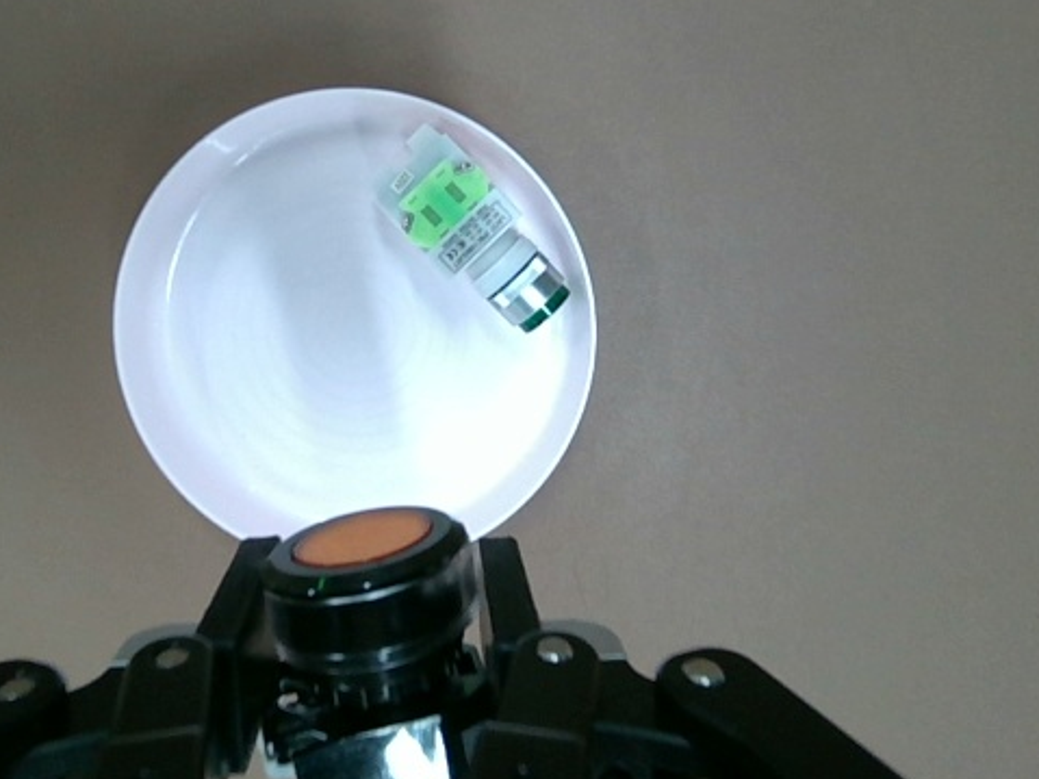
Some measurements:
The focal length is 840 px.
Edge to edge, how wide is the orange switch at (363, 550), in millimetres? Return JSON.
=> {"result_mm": 33}
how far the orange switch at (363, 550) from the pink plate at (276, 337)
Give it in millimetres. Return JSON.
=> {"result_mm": 210}
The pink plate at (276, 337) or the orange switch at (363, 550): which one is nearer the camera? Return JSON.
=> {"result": "orange switch"}
